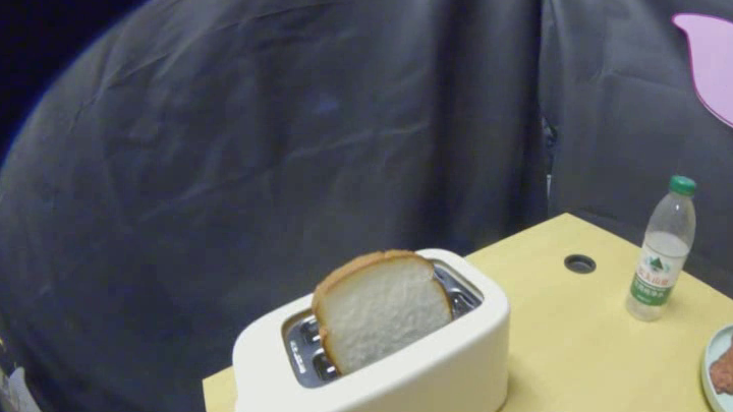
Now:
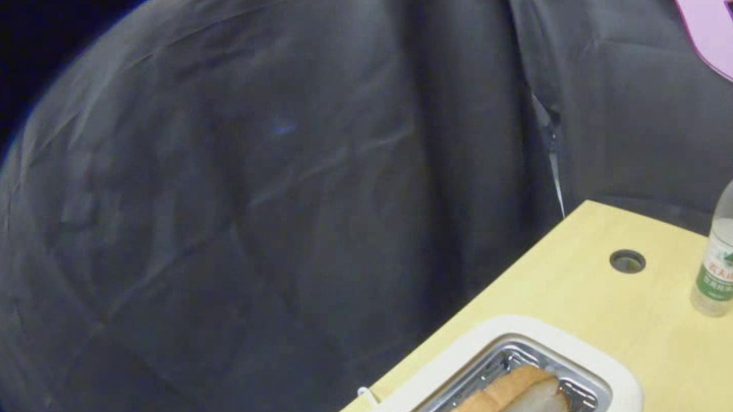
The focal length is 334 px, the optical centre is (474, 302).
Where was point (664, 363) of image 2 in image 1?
[578, 342]
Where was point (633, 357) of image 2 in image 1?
[552, 332]
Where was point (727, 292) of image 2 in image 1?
[653, 297]
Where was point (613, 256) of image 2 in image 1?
[569, 258]
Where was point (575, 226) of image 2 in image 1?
[547, 229]
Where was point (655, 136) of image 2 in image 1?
[638, 163]
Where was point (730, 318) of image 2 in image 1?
[658, 325]
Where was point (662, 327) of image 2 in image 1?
[588, 315]
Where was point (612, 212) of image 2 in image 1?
[583, 224]
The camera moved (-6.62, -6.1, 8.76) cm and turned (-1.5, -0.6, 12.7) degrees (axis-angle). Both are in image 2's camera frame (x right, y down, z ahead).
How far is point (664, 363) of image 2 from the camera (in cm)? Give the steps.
Same point in image 1: (578, 342)
Lens distortion: too large to triangulate
Estimated depth ≈ 32.8 cm
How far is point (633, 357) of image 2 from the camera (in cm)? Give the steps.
Same point in image 1: (552, 332)
Lens distortion: too large to triangulate
Estimated depth ≈ 34.4 cm
